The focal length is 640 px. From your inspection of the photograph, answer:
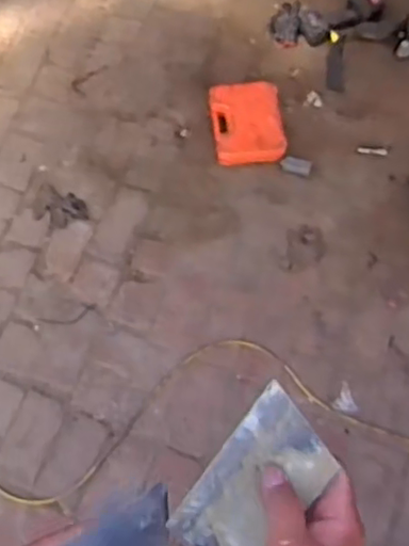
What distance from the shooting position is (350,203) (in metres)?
1.839

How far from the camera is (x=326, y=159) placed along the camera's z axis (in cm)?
186.9

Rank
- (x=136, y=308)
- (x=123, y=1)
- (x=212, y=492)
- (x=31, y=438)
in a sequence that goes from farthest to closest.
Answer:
(x=123, y=1), (x=136, y=308), (x=31, y=438), (x=212, y=492)

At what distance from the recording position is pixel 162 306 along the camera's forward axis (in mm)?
1712

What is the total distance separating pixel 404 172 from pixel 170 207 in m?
0.647

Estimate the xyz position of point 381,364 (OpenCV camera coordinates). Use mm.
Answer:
(446, 241, 1683)

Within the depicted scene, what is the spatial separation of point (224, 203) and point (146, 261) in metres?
0.266

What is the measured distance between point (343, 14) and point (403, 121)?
0.371m

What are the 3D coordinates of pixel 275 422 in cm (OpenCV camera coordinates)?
(5.1, 11.0, 46.3)

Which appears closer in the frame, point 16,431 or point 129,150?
point 16,431

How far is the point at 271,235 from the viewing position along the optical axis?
1.768m

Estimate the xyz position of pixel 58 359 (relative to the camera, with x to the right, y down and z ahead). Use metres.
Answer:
(-0.375, 0.224, 1.593)

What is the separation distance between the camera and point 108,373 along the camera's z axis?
1.567 m

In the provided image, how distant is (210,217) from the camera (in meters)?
1.777

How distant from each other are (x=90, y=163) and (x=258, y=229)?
507 mm

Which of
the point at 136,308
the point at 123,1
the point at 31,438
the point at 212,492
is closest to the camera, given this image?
the point at 212,492

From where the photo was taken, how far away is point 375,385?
5.455ft

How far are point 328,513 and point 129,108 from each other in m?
1.624

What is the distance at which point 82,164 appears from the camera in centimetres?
183.0

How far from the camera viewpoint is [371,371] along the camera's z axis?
1671mm

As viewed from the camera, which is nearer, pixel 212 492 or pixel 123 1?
pixel 212 492

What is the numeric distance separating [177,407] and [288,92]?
0.982 meters

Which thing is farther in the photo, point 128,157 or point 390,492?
point 128,157
